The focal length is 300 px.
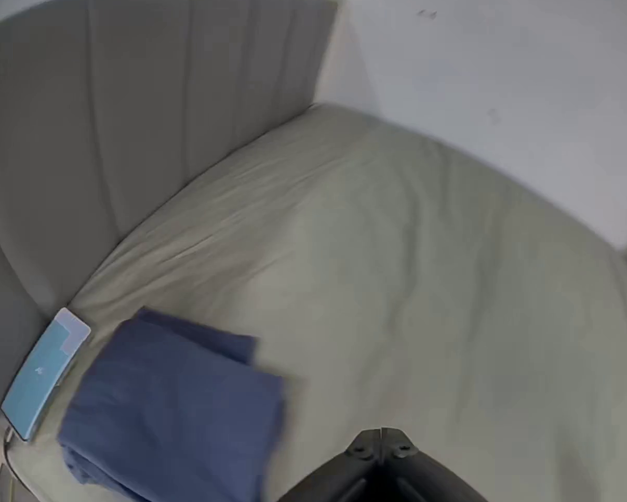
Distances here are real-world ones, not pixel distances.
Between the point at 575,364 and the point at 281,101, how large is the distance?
2.828 ft

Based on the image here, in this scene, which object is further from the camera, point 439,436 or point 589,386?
point 589,386

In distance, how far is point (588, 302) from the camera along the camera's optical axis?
45.8 cm

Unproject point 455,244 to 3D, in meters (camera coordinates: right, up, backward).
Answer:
(0.244, 0.018, -0.477)

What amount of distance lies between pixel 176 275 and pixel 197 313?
0.062 meters

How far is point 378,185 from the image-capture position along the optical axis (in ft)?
1.823

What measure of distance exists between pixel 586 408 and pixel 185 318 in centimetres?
58.7

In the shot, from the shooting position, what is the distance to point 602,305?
467mm

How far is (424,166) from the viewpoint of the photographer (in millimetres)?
669

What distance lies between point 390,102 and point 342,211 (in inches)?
25.83

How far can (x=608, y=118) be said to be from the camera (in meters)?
0.591

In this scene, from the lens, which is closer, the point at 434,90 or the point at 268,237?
the point at 268,237

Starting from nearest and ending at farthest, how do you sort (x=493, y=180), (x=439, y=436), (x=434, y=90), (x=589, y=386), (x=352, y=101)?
(x=439, y=436)
(x=589, y=386)
(x=493, y=180)
(x=434, y=90)
(x=352, y=101)

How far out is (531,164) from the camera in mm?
832

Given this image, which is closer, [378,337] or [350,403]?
[350,403]

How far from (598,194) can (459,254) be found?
88.6cm

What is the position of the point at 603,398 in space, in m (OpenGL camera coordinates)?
(0.495, -0.235, -0.288)

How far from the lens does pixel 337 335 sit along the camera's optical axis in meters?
0.320

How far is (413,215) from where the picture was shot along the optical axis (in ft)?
1.668

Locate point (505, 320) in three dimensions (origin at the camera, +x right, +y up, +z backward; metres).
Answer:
(0.290, -0.098, -0.375)

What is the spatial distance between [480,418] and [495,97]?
946 mm

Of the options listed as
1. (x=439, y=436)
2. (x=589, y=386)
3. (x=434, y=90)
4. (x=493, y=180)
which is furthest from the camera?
(x=434, y=90)

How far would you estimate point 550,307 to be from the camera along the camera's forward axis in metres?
0.417
